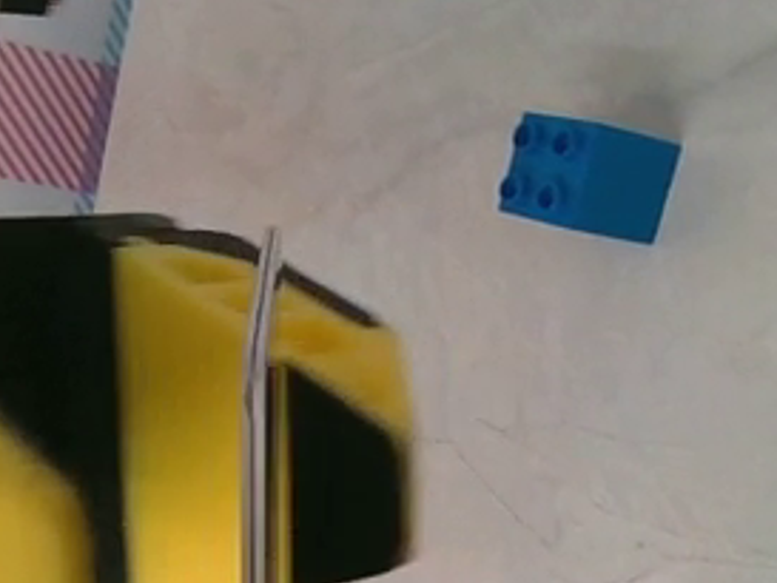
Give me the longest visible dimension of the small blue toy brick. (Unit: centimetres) It's about 4.7 cm long.
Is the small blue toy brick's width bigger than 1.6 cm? yes
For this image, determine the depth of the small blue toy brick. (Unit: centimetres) About 32.7 cm from the camera.
